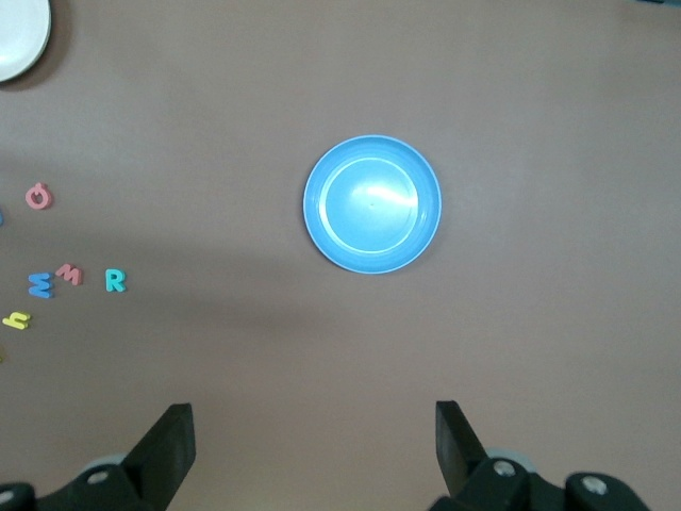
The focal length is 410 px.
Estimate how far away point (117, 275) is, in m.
0.621
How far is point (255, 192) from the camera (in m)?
0.614
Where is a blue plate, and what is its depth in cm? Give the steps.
Pixel: (372, 201)
Edge pixels: (303, 204), (441, 204)
Size in pixels = 441 − 303 = 138 px
Physical size ≈ 19.8 cm
Depth = focal length × physical size ÷ size in pixels = 410 × 19.8 ÷ 138 = 58.8 cm
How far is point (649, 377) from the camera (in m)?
0.638
